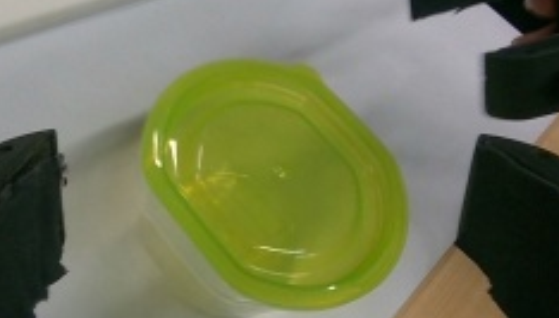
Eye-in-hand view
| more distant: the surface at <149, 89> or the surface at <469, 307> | the surface at <469, 307> |
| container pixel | <271, 185> |
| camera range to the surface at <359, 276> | 18.4 cm |
